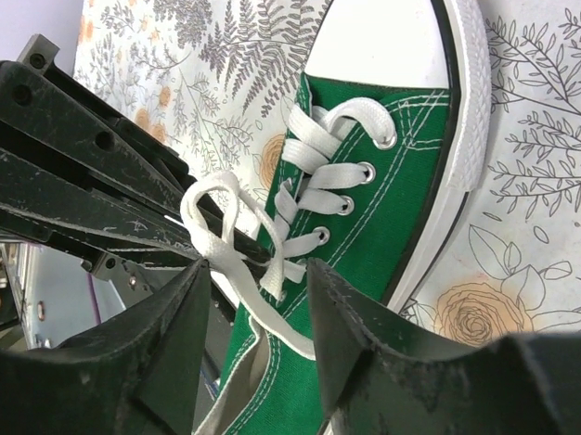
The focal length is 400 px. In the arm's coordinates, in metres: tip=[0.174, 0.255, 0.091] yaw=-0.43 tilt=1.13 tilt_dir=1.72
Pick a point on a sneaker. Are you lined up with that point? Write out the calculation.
Sneaker: pixel (378, 172)
Going straight down, the gripper lands at: (343, 255)
Gap right in the image: about 0.017 m
Gap up in the image: about 0.037 m
Image right, in the arm's axes = (cos(yaw), sin(yaw)) = (cos(-0.43), sin(-0.43)) = (0.909, -0.417)
Image up, in the arm's axes = (-sin(yaw), cos(yaw)) = (0.417, 0.909)
Move = gap right * image right + gap up * image up = 0.017 * (0.909, -0.417) + 0.037 * (0.417, 0.909) = (0.031, 0.027) m
Target = tip + move = (0.174, 0.255) + (0.031, 0.027) = (0.205, 0.282) m
Distance to move = sqrt(0.031^2 + 0.027^2) = 0.041 m
Lined up (within 0.02 m)? 0.041 >= 0.02, so no
